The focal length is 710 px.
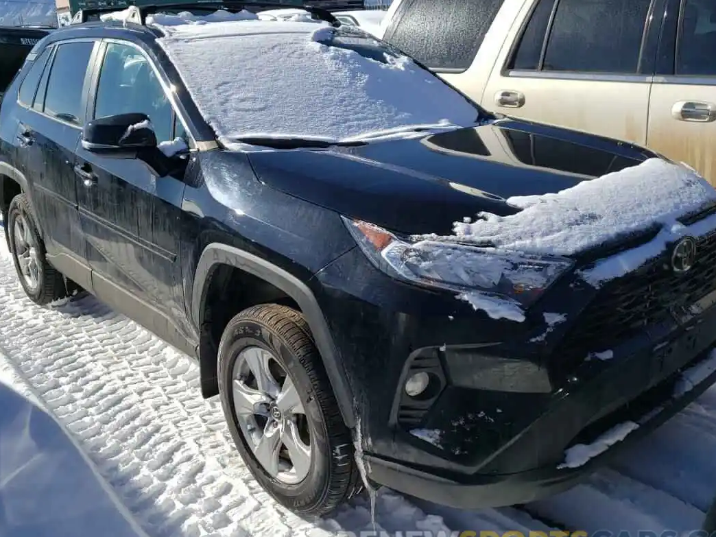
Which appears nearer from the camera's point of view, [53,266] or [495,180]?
[495,180]

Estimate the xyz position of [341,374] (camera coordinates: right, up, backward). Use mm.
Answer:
(-51, -319, -2164)

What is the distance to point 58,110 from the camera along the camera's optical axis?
3.97 m

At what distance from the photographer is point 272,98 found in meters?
3.10

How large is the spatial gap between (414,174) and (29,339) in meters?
2.86

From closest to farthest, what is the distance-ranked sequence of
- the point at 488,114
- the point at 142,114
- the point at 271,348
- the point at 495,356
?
1. the point at 495,356
2. the point at 271,348
3. the point at 142,114
4. the point at 488,114

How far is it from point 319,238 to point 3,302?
355 cm

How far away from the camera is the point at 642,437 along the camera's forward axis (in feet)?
7.42

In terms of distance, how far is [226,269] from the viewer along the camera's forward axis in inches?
103

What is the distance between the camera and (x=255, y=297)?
2.78 m

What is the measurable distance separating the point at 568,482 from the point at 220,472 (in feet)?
4.59

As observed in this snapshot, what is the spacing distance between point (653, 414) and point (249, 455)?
1437mm

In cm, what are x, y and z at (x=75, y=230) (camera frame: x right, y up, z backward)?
(-150, 20, -377)

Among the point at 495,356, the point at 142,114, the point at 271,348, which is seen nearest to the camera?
the point at 495,356

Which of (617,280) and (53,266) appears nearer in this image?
(617,280)

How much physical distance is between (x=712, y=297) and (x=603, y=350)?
0.69 meters

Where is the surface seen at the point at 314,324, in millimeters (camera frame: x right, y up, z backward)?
(-134, -171, -2202)

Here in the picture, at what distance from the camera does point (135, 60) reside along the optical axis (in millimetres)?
3278

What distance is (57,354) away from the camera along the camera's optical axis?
13.1 feet

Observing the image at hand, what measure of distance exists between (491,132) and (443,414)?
1.66 metres

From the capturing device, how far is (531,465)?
2023 millimetres

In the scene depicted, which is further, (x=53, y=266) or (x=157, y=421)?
(x=53, y=266)

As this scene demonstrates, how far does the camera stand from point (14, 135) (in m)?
4.45
